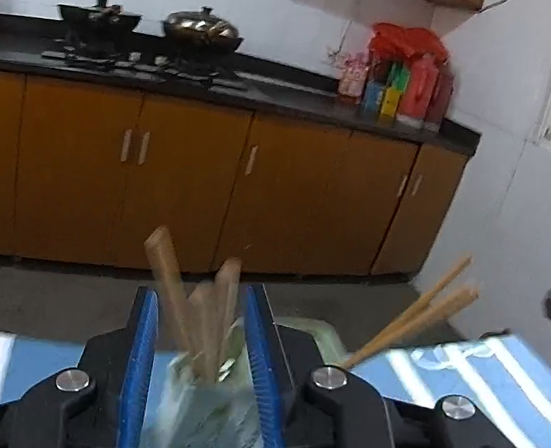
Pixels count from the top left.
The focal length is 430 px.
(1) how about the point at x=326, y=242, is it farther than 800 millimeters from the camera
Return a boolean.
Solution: true
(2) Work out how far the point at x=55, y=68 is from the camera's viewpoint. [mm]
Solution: around 1100 millimeters
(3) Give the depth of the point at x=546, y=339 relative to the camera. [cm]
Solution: around 153.2 centimeters
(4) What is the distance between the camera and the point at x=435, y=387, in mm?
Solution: around 568 millimeters
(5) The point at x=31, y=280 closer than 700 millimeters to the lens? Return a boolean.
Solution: false
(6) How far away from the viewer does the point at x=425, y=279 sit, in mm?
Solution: around 2216 millimeters
